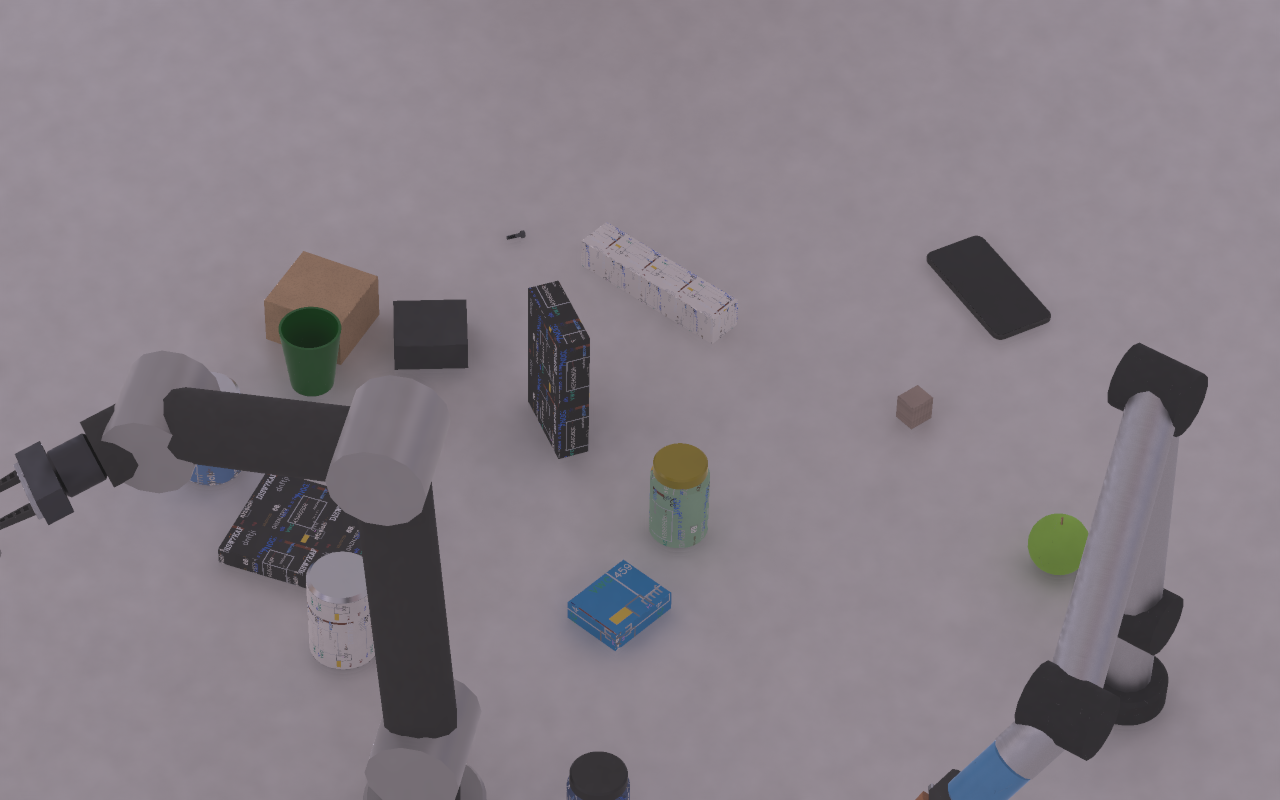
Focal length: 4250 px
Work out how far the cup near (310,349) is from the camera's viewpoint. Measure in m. 4.68m
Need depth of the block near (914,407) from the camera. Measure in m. 4.70m
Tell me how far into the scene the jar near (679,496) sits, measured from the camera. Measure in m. 4.52m
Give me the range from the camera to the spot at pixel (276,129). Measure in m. 5.07m
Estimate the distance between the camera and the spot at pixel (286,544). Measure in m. 4.55m
